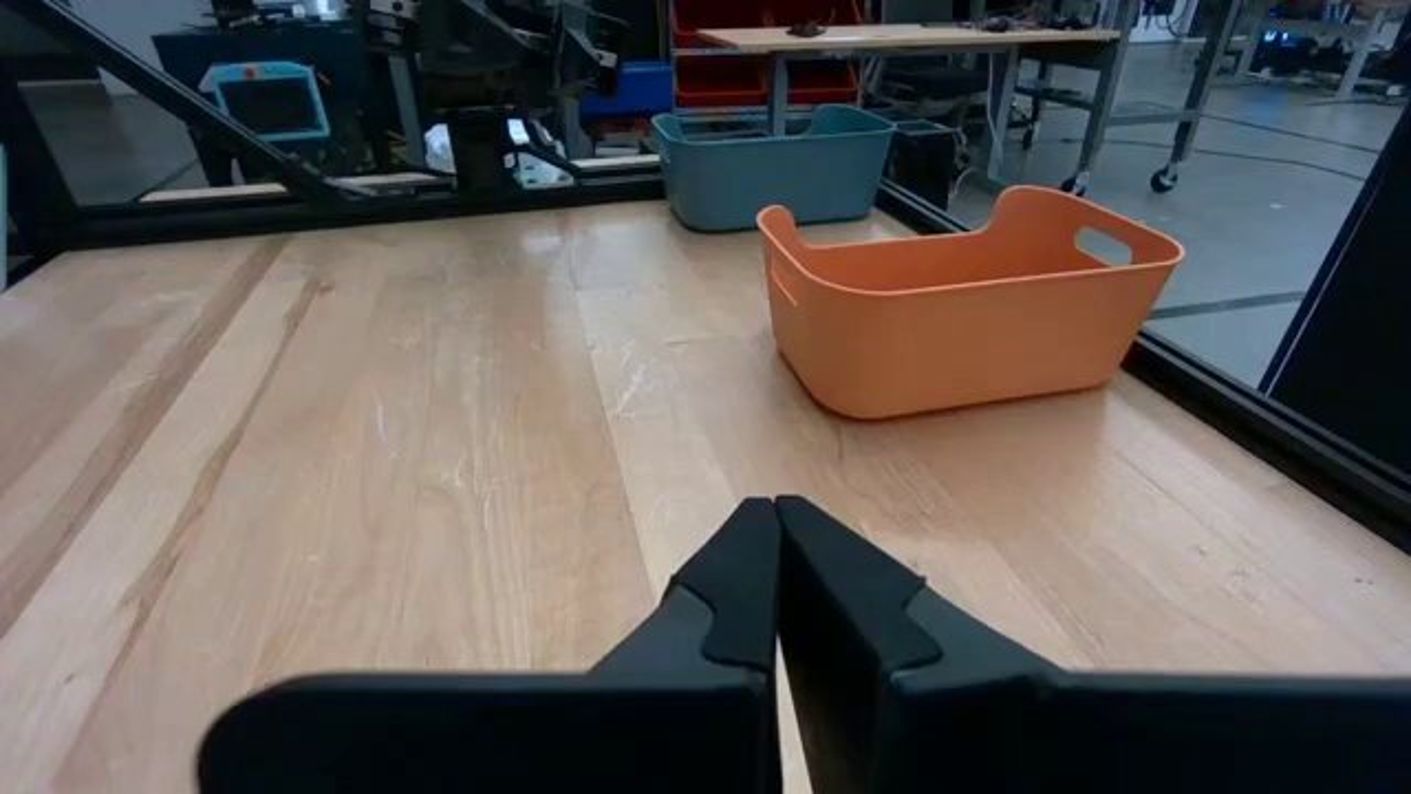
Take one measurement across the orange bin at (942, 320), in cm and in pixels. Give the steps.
Actual span ≈ 19.5 cm
Edge pixels: (772, 316), (1159, 287)
Apparent span = √((1159 - 772)² + (316 - 287)²) = 388 px
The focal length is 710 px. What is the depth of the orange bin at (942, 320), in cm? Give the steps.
Depth = focal length · actual span / apparent span = 710 · 19.5 / 388 = 35.7 cm
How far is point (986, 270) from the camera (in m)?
0.473
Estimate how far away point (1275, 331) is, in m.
2.267
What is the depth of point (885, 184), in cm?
67.4
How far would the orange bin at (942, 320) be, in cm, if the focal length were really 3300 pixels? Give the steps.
Depth = focal length · actual span / apparent span = 3300 · 19.5 / 388 = 165.9 cm
